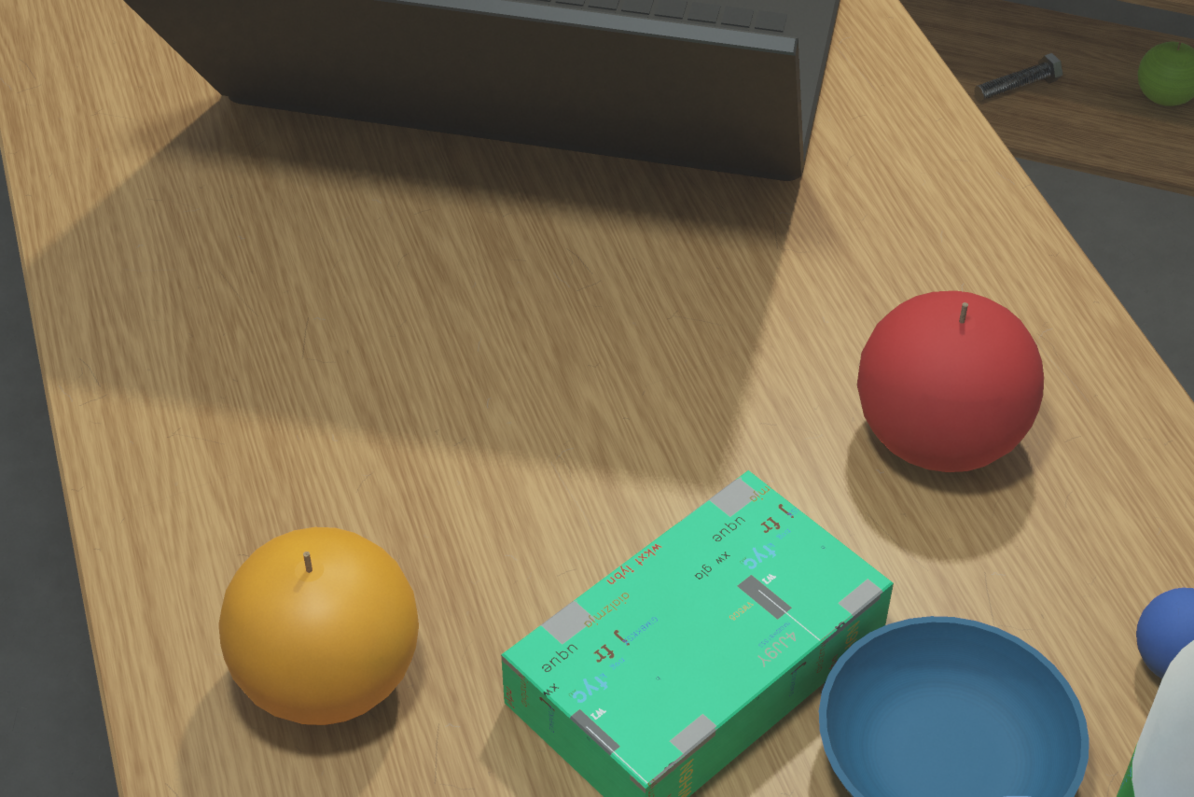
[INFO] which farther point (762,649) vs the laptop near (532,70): The laptop near (532,70)
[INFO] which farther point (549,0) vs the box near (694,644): Point (549,0)
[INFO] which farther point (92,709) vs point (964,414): Point (92,709)
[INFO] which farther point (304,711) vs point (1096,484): Point (1096,484)
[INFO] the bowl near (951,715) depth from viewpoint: 76.5cm
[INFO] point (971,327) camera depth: 81.3cm
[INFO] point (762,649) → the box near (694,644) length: 2.7cm
